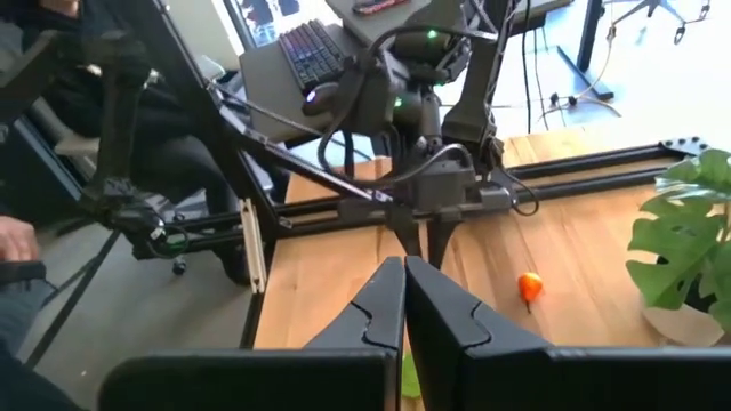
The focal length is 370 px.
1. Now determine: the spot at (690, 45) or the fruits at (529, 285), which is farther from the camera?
The spot at (690, 45)
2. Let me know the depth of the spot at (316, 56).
97.5 centimeters
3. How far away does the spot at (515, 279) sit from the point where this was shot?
51.7 centimeters
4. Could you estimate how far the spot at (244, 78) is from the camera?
105.2 centimeters
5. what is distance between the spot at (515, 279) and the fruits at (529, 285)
3.5 centimeters
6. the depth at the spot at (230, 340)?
147.4 centimeters
